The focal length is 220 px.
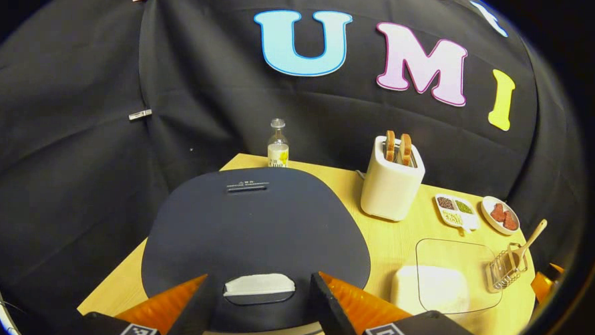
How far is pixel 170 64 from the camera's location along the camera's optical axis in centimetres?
67.6

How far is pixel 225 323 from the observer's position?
107mm

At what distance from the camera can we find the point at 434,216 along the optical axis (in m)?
0.52

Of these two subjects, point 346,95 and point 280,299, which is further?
point 346,95

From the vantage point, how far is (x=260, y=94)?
0.70 m

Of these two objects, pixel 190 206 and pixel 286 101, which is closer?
pixel 190 206

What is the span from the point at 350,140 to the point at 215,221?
61.5 centimetres

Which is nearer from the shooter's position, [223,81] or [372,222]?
[372,222]

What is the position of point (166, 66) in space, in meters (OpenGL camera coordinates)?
(-0.516, 0.506, -0.679)

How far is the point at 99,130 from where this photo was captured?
0.51 meters

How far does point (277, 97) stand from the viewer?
700 mm

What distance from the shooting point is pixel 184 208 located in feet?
0.69

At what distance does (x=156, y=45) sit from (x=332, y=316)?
106.7 cm

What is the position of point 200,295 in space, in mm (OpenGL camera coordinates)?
(-57, -88, -99)

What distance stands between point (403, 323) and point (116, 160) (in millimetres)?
922

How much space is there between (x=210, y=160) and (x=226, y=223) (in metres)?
0.71

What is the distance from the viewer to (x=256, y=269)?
15.5 centimetres

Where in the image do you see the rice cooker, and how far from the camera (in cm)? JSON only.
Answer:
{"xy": [251, 233], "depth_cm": 19.1}
